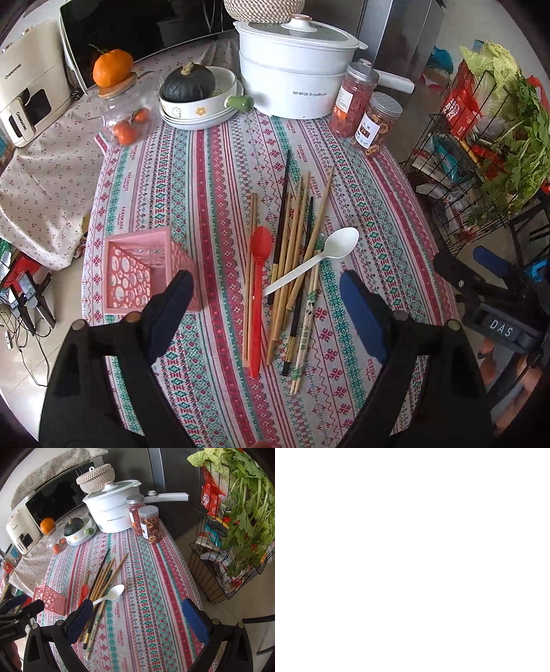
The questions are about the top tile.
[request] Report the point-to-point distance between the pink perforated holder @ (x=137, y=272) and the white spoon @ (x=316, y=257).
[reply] Approximately 21.6 cm
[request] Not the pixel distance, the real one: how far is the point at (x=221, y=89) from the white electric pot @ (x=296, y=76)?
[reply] Approximately 14.4 cm
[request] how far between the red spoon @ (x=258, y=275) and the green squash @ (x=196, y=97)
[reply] Approximately 30.1 cm
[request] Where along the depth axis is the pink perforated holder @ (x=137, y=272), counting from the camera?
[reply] Approximately 20.9 cm
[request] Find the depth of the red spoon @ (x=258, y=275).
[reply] Approximately 24.6 cm
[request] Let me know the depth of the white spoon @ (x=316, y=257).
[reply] Approximately 25.2 cm
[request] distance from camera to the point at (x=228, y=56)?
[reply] Approximately 49.4 cm
